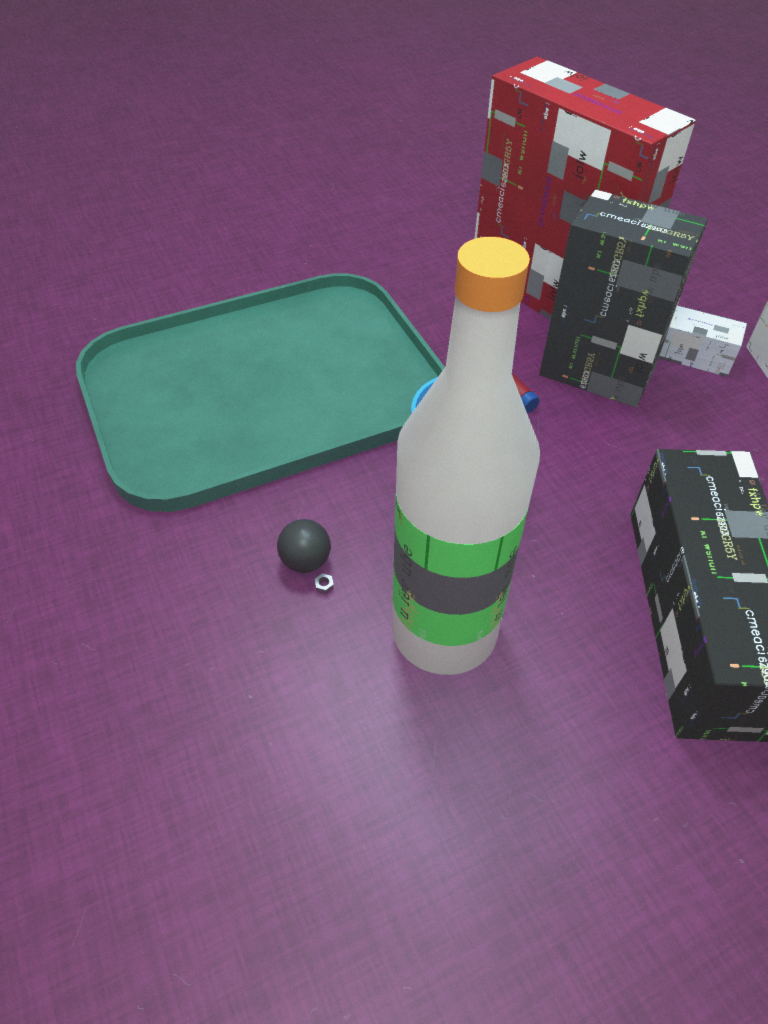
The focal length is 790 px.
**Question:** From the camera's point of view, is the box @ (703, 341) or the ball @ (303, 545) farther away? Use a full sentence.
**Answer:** Depth comparison of the ball @ (303, 545) and the box @ (703, 341): the farther is the box.

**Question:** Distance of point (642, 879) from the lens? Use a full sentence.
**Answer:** Looking through the camera, point (642, 879) is about 458 mm away.

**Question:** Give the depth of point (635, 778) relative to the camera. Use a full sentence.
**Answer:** Point (635, 778) sits 495 mm from the camera.

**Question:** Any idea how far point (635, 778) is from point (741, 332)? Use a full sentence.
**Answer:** Going straight from point (635, 778) to point (741, 332) covers 433 mm.

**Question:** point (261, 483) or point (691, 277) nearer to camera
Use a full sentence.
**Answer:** Looking at point (261, 483) and point (691, 277), the camera sits closer to point (261, 483).

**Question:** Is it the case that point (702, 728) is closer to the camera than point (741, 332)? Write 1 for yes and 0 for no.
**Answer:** 1

